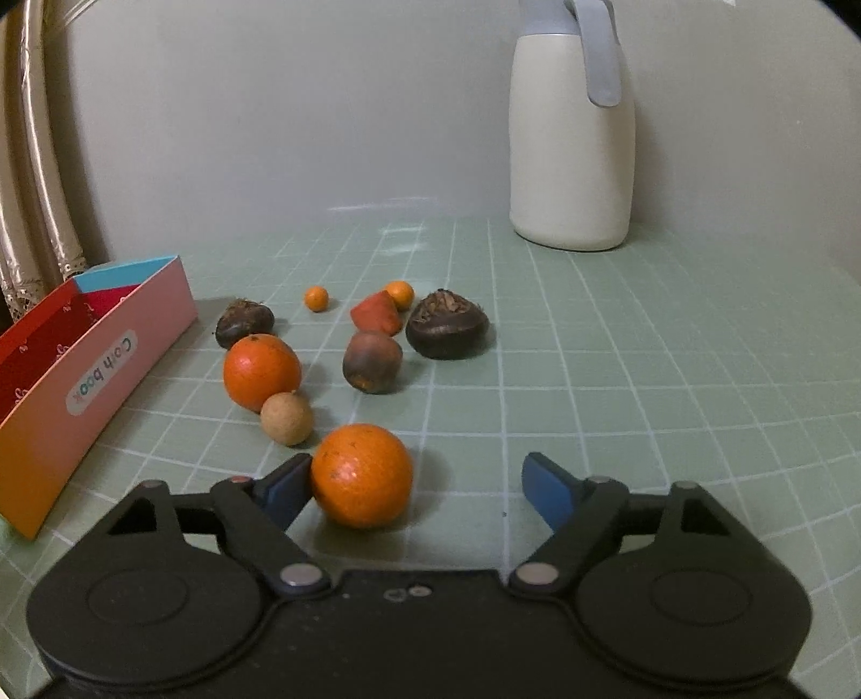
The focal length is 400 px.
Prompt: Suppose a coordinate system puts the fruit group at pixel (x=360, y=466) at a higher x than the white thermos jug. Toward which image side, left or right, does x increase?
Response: left

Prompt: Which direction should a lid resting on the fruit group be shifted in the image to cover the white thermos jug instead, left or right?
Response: right

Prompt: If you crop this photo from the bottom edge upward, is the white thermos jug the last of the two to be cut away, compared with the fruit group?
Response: yes

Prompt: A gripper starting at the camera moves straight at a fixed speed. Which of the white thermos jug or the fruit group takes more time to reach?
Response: the white thermos jug

